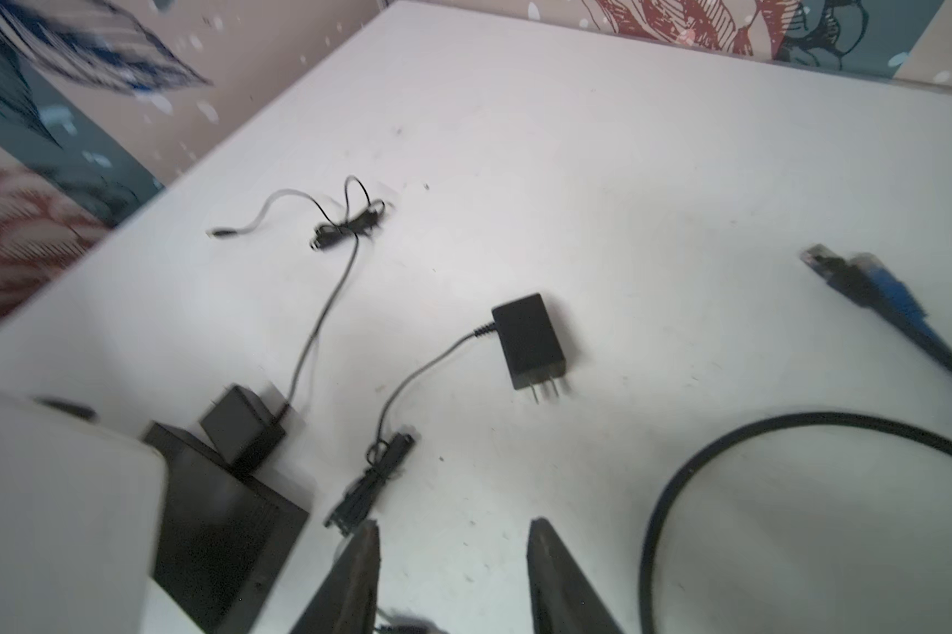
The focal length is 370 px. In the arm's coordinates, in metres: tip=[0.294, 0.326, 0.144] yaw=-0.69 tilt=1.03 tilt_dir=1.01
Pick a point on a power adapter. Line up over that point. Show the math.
Power adapter: pixel (533, 342)
Where the gripper would land: (500, 552)
Gap right in the image ≈ 0.031 m
Gap up in the image ≈ 0.106 m
Image right, in the arm's axes = (cos(yaw), sin(yaw)) = (cos(-0.69), sin(-0.69)) = (0.771, -0.637)
Image up, in the arm's axes = (-sin(yaw), cos(yaw)) = (0.637, 0.771)
Move = gap right · image right + gap up · image up = 0.031 · (0.771, -0.637) + 0.106 · (0.637, 0.771) = (0.091, 0.062) m
Target = tip + move = (0.294, 0.326) + (0.091, 0.062) = (0.385, 0.388) m
Length of the move = √(0.091² + 0.062²) = 0.110 m
Already lined up (within 0.02 m)? 0.110 ≥ 0.02, so no
